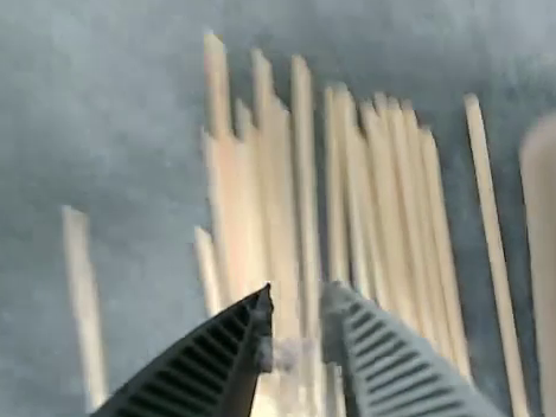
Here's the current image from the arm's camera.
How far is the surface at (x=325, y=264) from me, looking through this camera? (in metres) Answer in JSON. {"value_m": 0.225}
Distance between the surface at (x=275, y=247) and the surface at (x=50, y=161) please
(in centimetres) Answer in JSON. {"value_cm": 11.4}
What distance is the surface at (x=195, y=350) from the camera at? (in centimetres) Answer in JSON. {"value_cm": 10.6}
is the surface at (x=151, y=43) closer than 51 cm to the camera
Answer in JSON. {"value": true}
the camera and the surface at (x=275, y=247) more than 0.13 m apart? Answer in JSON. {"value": true}
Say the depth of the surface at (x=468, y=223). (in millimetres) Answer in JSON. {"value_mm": 213}
